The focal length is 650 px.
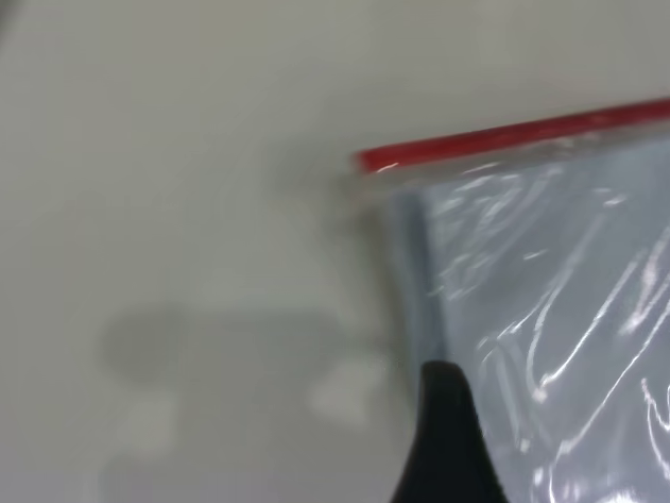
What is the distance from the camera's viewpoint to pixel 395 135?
293mm

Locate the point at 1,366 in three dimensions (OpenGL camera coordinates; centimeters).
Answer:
(-12.7, -4.4, -25.2)

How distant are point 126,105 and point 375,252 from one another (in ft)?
0.398

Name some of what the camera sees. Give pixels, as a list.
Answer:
- bag (548, 316)

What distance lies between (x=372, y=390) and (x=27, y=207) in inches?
6.21

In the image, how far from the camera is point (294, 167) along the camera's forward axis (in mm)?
283

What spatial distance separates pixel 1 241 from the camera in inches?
10.26

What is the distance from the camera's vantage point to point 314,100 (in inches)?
11.44

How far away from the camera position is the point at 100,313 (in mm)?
261

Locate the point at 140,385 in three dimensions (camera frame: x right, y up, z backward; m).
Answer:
(-0.077, -0.053, -0.259)

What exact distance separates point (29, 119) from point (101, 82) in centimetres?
3.3

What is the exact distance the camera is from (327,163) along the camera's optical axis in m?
0.285

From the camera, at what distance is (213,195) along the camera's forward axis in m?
0.275

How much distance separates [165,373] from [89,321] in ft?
0.118

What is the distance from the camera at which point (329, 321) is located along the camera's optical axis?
27.3cm
